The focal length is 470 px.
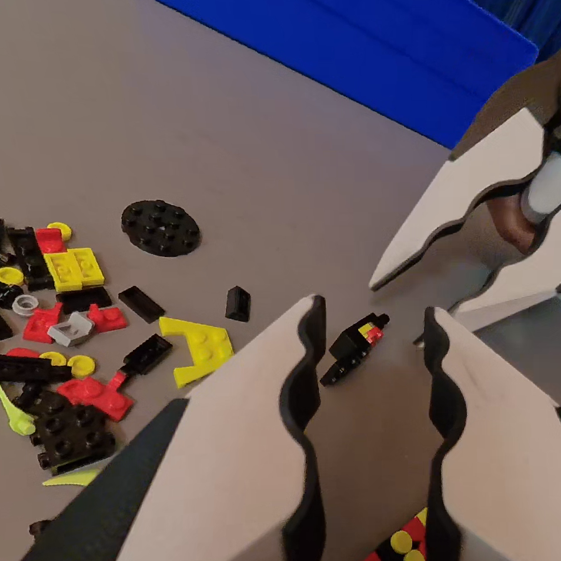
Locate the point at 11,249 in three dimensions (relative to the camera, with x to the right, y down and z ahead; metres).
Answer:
(-0.094, -0.008, 0.205)

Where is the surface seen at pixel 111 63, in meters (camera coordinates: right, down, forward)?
(-0.086, -0.115, 0.313)

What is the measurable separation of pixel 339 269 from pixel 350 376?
0.070 metres

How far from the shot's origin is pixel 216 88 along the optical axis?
342mm

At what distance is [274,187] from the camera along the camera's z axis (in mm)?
292

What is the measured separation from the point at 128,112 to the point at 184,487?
0.250 metres

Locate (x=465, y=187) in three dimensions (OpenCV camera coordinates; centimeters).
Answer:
(8.2, -3.9, 20.2)

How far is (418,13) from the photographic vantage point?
1.160ft

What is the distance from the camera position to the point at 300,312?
0.414 ft

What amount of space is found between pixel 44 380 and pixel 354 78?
0.328m

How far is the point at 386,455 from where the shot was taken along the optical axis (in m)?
0.190

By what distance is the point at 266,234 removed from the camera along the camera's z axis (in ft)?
0.857

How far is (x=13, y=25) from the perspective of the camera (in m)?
0.303

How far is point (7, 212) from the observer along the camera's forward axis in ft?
0.712

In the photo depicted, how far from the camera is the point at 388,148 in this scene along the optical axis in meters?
0.382
